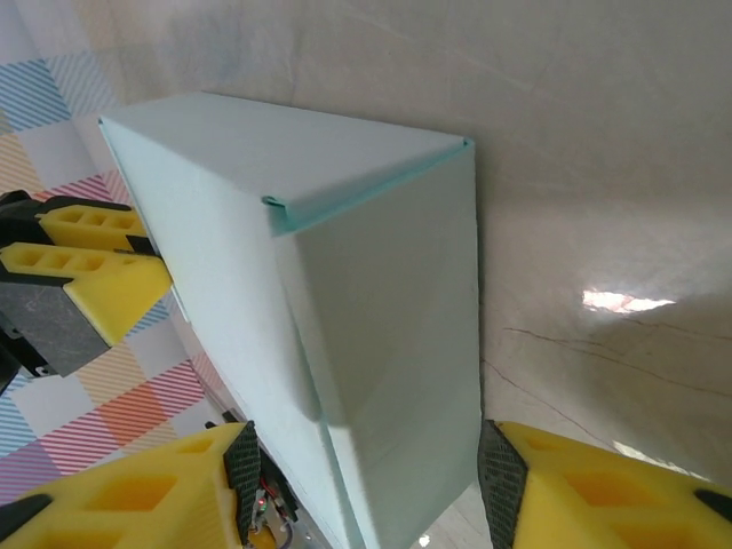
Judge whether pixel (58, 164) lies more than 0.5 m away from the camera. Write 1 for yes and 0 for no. 1
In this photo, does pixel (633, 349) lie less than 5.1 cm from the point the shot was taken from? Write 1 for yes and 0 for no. 0
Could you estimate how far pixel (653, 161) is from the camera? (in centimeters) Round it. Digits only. 6
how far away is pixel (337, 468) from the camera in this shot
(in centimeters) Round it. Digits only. 10
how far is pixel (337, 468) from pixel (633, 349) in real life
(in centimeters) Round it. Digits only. 6
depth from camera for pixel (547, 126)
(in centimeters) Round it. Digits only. 7
